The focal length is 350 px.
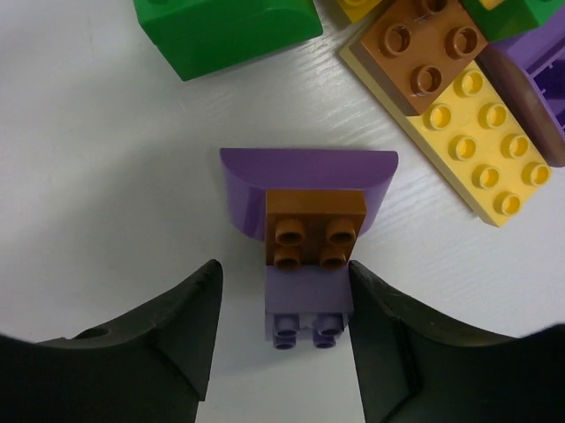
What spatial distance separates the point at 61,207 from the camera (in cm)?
13.8

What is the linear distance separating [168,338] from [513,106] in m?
0.137

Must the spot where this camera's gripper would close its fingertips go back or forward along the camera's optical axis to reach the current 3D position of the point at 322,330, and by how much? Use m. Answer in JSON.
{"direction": "back", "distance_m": 0.027}

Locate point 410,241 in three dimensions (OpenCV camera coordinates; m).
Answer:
(0.058, 0.013, 0.155)

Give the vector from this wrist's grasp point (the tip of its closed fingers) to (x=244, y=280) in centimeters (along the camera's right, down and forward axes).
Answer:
(-1.6, 0.7, 0.8)

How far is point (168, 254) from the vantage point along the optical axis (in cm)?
14.9

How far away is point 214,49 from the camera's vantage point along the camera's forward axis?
0.327 feet

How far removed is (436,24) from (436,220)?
0.081 meters

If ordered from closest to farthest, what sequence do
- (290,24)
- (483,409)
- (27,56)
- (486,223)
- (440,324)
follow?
1. (483,409)
2. (440,324)
3. (290,24)
4. (27,56)
5. (486,223)

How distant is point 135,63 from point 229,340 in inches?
5.02

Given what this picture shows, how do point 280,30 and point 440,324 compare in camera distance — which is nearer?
point 440,324

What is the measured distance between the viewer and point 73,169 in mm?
133

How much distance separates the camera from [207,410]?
10.4cm

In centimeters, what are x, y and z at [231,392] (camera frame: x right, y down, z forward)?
(-2.7, 9.5, 18.2)

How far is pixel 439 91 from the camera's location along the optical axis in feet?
0.356

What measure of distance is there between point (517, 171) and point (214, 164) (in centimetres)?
11.9

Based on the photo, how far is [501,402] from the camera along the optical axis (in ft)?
0.135

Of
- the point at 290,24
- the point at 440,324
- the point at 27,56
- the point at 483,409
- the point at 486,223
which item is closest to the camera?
the point at 483,409

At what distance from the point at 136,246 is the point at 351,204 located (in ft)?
0.309

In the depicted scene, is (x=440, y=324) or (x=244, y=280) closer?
(x=440, y=324)

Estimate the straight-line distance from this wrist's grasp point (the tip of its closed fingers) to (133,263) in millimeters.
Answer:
63

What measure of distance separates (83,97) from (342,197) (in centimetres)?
9.9

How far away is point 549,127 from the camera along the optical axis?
11.9 centimetres

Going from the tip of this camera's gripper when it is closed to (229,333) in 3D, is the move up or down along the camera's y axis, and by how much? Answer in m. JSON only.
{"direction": "down", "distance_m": 0.035}

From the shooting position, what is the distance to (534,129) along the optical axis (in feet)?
0.408

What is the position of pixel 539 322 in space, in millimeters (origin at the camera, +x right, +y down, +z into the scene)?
(136, 57, 179)

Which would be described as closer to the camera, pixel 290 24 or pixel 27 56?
pixel 290 24
